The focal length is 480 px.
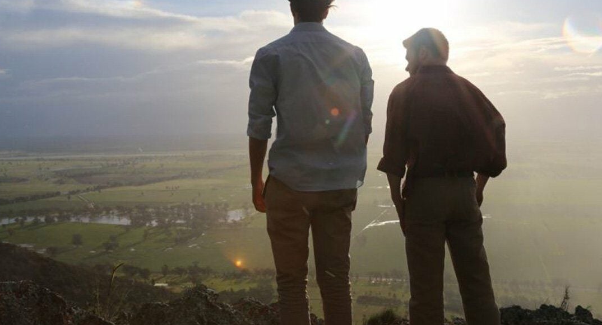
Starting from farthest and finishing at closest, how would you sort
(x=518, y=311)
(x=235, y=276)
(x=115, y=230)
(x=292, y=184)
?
(x=115, y=230)
(x=235, y=276)
(x=518, y=311)
(x=292, y=184)

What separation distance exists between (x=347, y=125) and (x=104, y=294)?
3708 mm

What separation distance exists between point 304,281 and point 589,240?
8365 centimetres

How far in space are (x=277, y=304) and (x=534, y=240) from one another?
7870 cm

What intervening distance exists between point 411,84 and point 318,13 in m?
0.83

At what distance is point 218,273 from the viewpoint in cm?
4849

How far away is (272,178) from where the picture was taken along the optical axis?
10.5ft

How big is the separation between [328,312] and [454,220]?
3.53 ft

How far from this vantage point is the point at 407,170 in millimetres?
3365

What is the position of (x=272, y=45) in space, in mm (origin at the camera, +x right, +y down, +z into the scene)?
(-188, -782, 3193)

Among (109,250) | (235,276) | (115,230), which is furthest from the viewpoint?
(115,230)

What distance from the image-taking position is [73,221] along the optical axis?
75.6 meters

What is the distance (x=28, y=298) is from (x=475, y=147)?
318cm

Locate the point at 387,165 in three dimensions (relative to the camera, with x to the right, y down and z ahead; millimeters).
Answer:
(608, 19, 3360)

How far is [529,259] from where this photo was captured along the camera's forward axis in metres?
64.2

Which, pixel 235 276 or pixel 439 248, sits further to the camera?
pixel 235 276

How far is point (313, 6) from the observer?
128 inches

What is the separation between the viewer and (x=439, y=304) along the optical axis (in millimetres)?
3350

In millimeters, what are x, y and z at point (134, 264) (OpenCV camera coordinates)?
(-16965, 10377, 49186)

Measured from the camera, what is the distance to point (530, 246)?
70.2 m

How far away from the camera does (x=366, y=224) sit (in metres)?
76.2

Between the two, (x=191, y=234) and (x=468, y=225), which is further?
(x=191, y=234)

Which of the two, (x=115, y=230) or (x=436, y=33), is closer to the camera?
(x=436, y=33)
